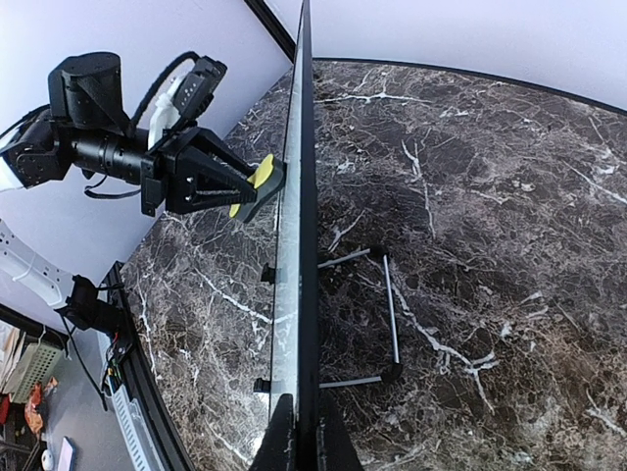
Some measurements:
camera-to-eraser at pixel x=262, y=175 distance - 303 mm
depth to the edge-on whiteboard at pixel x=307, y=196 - 119 mm
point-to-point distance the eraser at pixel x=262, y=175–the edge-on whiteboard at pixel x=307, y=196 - 193 mm
